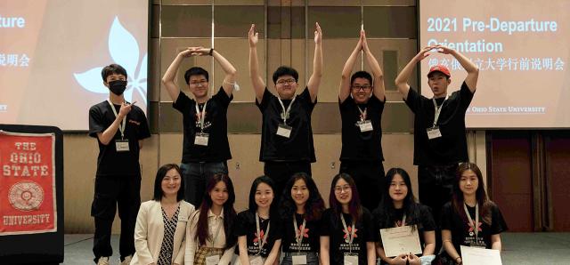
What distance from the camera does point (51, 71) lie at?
646cm

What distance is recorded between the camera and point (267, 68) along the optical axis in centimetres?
671

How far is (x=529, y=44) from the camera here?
639 cm

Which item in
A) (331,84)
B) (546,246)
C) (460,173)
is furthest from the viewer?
(331,84)

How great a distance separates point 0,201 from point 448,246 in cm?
294

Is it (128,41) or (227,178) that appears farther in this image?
(128,41)

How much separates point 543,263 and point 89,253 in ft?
14.5

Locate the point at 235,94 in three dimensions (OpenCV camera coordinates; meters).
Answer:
(-0.68, -0.52, 6.70)

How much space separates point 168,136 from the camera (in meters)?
6.67

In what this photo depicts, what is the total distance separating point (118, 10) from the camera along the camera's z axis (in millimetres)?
6531

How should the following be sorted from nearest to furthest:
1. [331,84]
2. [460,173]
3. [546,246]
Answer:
1. [460,173]
2. [546,246]
3. [331,84]

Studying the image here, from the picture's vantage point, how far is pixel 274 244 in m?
3.52

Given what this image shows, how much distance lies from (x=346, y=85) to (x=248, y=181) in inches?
124

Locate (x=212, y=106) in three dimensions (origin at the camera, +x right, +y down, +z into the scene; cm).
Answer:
(-58, -21, 389)

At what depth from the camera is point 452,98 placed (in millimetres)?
3748

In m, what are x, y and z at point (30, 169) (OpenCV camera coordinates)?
(-1.58, 0.23, 3.02)

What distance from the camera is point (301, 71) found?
6.73 metres

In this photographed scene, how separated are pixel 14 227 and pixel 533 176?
6.57 m

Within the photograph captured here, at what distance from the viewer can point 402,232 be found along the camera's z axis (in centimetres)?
346

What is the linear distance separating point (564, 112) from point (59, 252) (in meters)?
6.12

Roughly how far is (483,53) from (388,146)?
1730 mm

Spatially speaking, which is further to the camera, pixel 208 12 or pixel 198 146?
pixel 208 12

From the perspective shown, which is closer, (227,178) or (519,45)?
(227,178)
